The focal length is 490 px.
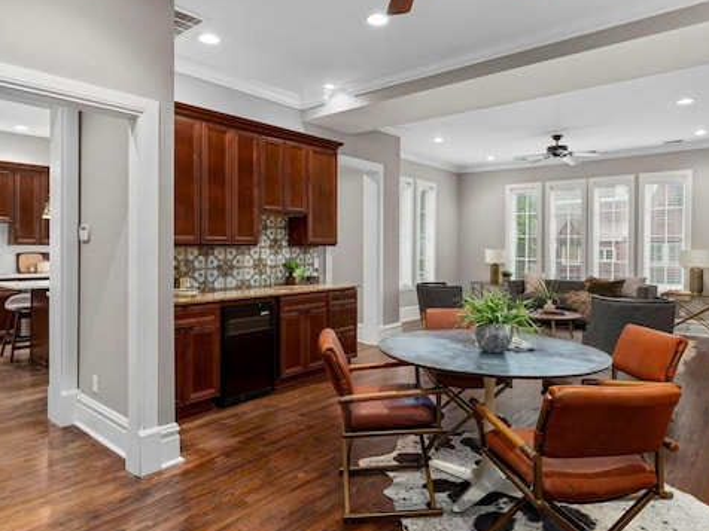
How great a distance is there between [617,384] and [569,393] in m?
0.64

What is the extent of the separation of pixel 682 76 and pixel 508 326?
3.72 metres

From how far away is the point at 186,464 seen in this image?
3.16m

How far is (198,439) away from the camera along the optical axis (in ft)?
11.7

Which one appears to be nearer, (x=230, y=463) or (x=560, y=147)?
(x=230, y=463)

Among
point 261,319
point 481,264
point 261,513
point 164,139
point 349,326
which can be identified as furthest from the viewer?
point 481,264

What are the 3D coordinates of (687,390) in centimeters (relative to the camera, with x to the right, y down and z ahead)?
(324, 121, 474)

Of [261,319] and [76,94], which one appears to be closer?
[76,94]

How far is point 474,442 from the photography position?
342 cm

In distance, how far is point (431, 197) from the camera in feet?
30.9

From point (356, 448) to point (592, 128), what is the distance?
5610 mm

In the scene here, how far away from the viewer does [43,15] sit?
2525mm

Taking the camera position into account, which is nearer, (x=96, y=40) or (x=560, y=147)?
(x=96, y=40)

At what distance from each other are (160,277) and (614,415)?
8.35 ft

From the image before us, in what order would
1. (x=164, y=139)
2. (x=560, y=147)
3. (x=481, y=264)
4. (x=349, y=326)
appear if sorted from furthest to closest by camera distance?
(x=481, y=264)
(x=560, y=147)
(x=349, y=326)
(x=164, y=139)

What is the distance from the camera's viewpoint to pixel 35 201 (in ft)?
25.0

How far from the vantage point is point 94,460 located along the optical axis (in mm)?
3229

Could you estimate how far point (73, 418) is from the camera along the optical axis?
386cm

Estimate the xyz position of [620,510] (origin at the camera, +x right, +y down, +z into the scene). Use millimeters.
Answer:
(1379, 1271, 2554)

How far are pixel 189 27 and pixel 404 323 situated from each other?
5.91 m

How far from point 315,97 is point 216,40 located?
1.52 meters

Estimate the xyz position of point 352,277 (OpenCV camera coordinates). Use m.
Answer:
(-0.03, 0.18, 7.56)

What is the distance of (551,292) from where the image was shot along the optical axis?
7.50 m
